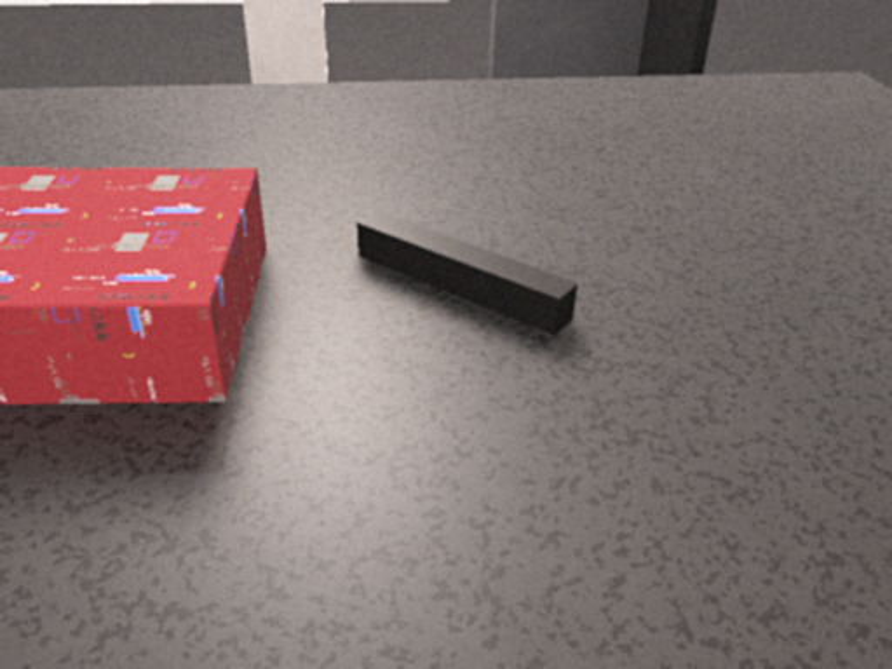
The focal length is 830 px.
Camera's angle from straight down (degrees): 55
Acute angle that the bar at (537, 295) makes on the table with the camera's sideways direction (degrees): 36
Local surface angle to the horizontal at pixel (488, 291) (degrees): 90
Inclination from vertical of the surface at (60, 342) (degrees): 0
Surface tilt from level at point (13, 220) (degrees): 0
